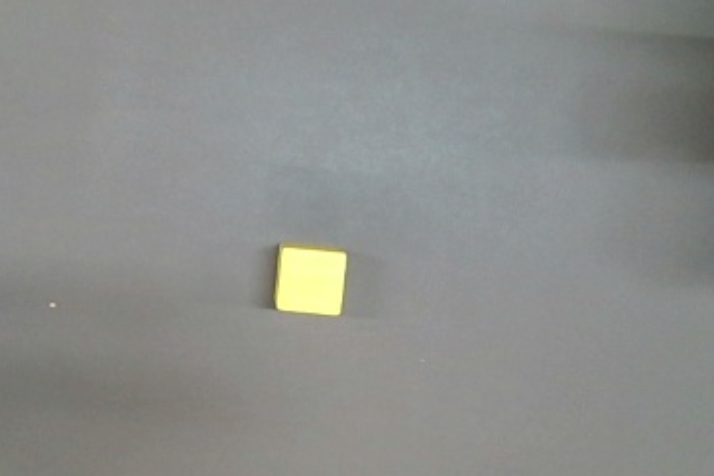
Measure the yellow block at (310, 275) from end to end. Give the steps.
Real size ≈ 5.1 cm
Edges: (307, 313), (313, 247)
Size in pixels = √((313 - 307)² + (313 - 247)²) = 66 px
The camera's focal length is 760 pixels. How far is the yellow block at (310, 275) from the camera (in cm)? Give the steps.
Distance = focal length · real size / size in pixels = 760 · 5.1 / 66 = 58.7 cm
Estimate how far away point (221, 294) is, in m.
0.634
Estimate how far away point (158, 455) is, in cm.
64.8
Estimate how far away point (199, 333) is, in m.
0.638
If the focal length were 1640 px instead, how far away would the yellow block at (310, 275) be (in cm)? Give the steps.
Distance = focal length · real size / size in pixels = 1640 · 5.1 / 66 = 126.7 cm
